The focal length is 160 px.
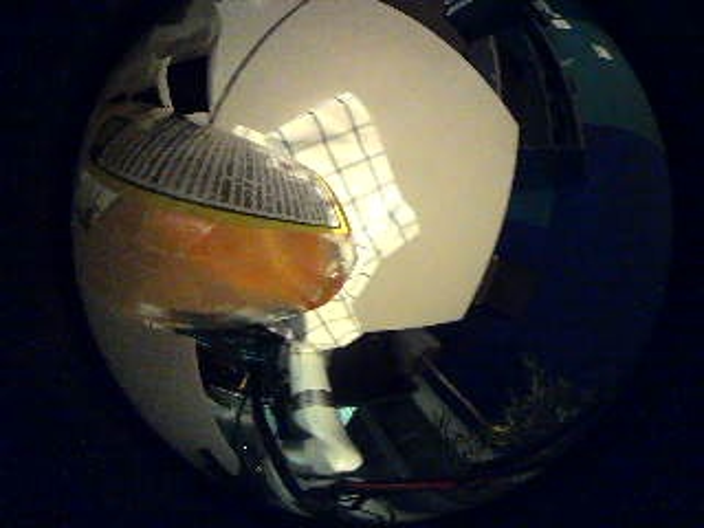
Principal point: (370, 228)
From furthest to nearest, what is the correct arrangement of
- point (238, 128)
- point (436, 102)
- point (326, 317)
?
point (436, 102) > point (326, 317) > point (238, 128)

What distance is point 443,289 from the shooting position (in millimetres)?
440

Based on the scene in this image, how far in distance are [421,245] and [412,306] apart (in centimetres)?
17.4

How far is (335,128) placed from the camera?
24.5 centimetres

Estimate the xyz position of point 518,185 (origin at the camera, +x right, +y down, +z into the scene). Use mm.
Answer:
(1300, -317, 1165)

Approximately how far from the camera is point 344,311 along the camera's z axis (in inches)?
11.34

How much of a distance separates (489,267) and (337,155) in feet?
5.041

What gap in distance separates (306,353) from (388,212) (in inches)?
15.75

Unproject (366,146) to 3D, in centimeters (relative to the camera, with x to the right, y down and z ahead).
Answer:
(-1.4, -13.3, 27.9)

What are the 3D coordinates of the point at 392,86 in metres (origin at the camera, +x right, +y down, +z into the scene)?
(0.039, -0.277, 0.281)

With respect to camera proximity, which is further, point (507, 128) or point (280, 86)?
point (507, 128)

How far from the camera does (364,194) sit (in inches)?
11.47

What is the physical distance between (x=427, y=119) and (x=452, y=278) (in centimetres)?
42.9

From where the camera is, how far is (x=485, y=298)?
1.328m

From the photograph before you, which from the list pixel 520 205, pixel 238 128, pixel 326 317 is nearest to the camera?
pixel 238 128

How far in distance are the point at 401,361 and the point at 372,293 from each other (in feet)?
4.869

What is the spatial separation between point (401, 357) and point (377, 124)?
177.4 cm

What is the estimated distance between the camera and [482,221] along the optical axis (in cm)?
46.2

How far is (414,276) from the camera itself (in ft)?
1.258

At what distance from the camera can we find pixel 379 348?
149.5cm

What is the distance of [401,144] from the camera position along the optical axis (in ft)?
1.020

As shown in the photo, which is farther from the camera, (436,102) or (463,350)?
(463,350)

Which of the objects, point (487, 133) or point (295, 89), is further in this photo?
point (487, 133)
